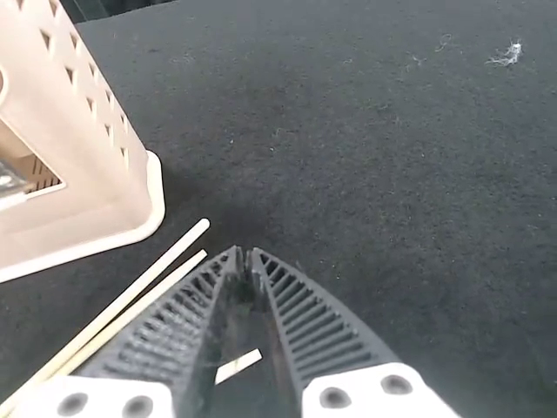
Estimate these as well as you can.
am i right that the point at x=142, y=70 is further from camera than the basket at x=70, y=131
yes

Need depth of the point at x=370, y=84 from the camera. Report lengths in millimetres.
It's about 261 millimetres away.

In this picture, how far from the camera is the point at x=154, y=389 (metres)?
The camera is 0.077 metres from the point at x=154, y=389.

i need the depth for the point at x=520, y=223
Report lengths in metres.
It's about 0.189 metres away.

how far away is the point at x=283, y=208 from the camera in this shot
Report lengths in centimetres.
Maybe 21.9 centimetres.

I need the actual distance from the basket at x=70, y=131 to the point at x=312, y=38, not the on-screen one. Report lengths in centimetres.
About 19.8 centimetres apart.

